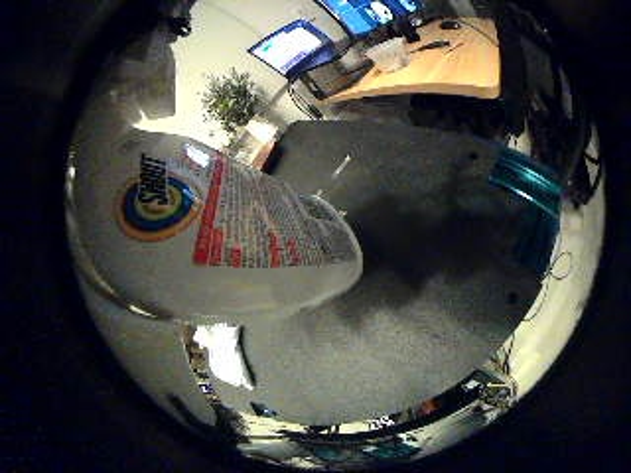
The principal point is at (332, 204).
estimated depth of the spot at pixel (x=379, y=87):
31.6 cm
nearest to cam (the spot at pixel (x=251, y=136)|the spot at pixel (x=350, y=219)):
the spot at pixel (x=350, y=219)
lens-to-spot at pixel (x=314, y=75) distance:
57.7 cm
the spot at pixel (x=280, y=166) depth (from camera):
43.4 cm
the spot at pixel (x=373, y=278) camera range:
12.8 cm
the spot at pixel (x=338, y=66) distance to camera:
59.7 cm
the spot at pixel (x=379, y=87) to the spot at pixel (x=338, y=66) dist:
49.9 cm
